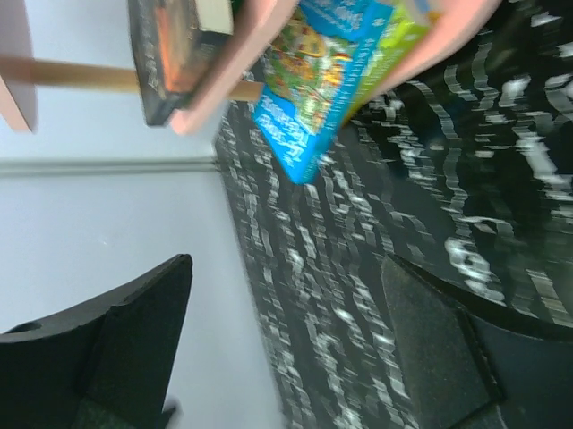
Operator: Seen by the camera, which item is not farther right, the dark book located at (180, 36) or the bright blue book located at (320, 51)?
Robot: the dark book
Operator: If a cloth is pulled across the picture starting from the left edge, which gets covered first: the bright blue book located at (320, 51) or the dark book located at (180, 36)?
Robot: the dark book
